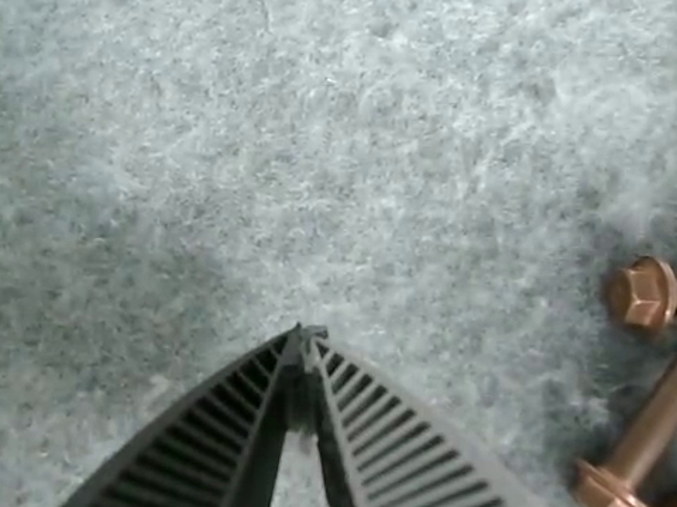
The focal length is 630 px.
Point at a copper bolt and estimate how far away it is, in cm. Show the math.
Position in the image: (646, 293)
Opposite edges: (650, 329), (672, 270)
Size in the image = sqrt((672 - 650)^2 + (329 - 270)^2) = 63 px
True size: about 1.6 cm
Distance = focal length * true size / size in the image = 630 * 1.6 / 63 = 16.0 cm
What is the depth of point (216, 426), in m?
0.10
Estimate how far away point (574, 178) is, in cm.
17.8
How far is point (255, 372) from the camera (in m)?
0.12
